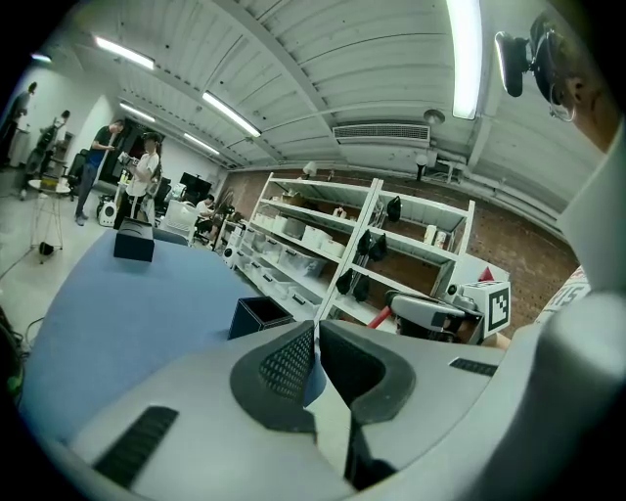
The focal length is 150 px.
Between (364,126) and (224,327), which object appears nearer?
(224,327)

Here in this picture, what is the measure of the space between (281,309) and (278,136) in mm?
3598

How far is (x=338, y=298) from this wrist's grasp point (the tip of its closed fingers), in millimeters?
1536

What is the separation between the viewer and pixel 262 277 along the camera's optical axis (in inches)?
75.99

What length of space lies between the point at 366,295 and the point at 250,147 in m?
4.65

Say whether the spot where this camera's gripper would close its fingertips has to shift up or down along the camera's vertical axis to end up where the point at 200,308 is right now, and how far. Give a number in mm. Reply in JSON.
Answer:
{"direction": "down", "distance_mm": 113}

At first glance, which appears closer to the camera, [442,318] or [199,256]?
[442,318]

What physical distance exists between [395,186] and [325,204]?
1.19 m

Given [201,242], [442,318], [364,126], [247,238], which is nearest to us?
[442,318]

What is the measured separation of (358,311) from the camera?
140.0 centimetres

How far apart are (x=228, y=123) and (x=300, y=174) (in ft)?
7.25

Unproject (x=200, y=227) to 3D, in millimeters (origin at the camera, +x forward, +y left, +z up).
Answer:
(2998, 2722, 521)

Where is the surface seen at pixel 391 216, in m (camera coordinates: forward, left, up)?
(1.286, -0.736, 0.309)

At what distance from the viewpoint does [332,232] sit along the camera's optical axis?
2364mm

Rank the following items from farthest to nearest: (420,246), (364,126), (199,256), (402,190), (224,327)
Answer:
1. (402,190)
2. (364,126)
3. (420,246)
4. (199,256)
5. (224,327)

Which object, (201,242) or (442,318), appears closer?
(442,318)

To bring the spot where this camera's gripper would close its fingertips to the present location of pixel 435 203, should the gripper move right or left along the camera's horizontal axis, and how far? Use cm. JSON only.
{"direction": "right", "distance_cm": 113.7}

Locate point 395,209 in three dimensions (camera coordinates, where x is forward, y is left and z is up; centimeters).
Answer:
(124.1, -75.6, 36.5)

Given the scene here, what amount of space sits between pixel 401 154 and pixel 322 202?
1.48 meters

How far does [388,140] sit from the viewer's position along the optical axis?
1.49m

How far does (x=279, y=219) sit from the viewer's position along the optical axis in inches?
82.66

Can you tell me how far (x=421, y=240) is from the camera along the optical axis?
1.67 meters

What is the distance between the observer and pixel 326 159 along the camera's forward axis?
300.1cm

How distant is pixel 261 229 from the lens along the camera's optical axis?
2623 mm

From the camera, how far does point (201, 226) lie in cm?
299.7

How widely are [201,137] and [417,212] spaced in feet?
18.46

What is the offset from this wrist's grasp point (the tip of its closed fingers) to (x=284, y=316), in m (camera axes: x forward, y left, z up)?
(0.200, 0.075, -0.098)
